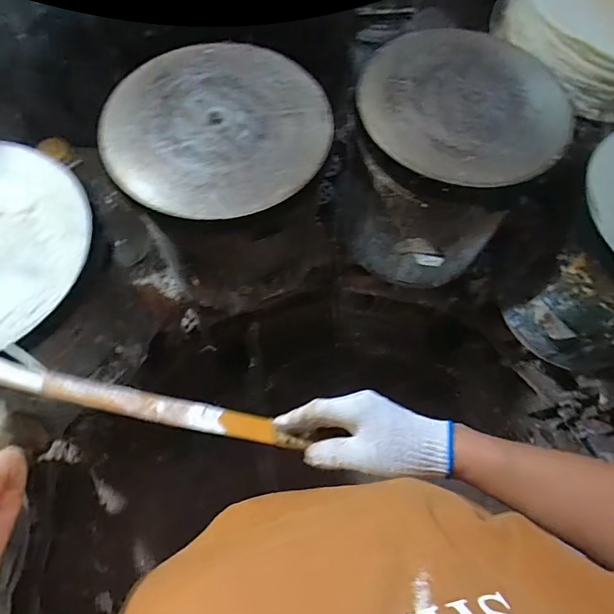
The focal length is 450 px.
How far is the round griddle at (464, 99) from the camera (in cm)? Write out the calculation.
Opposite edges: (356, 107), (572, 107)
Real size ≈ 35.2 cm
Size in the image = 572 - 356 = 216 px
Distance = focal length · real size / size in the image = 450 · 35.2 / 216 = 73.3 cm
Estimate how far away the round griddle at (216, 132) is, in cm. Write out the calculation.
Opposite edges: (97, 130), (335, 130)
Real size ≈ 36.5 cm
Size in the image = 335 - 97 = 238 px
Distance = focal length · real size / size in the image = 450 · 36.5 / 238 = 69.0 cm
